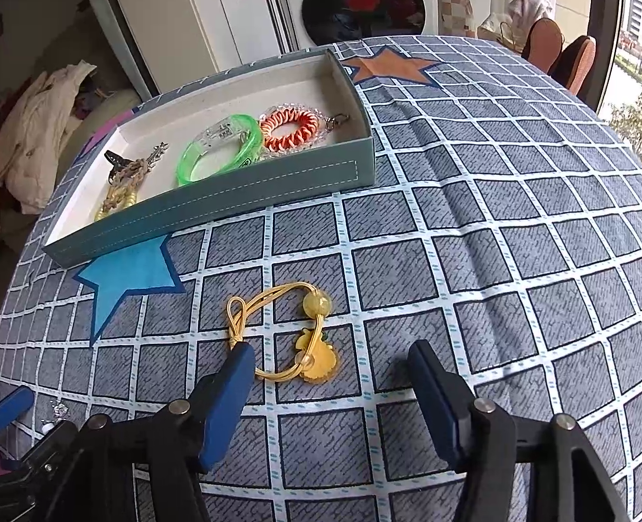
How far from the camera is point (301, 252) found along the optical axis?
16.4cm

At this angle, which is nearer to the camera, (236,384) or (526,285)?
(236,384)

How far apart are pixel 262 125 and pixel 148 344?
18.7cm

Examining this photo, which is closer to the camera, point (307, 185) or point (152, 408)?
point (152, 408)

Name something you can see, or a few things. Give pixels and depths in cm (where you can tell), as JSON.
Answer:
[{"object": "green bangle", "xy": [219, 149]}, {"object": "teal open tray", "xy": [222, 198], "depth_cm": 17.7}, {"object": "orange coiled hair tie", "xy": [290, 127]}]

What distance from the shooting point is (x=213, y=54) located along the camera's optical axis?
2.712 ft

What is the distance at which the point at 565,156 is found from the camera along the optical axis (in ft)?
0.576

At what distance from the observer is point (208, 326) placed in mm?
150

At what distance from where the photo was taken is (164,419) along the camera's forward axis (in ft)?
0.215

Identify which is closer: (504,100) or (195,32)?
(504,100)

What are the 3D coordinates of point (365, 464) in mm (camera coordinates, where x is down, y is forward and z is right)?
(83, 101, 17)

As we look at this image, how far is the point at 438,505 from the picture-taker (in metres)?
0.082

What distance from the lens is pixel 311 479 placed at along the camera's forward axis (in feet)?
0.326

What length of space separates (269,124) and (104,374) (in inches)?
8.86

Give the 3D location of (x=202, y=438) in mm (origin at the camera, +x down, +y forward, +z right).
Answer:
(45, 63, -31)

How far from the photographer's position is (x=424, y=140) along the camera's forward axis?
0.202 meters

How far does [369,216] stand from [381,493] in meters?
0.142

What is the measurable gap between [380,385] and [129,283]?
176 millimetres
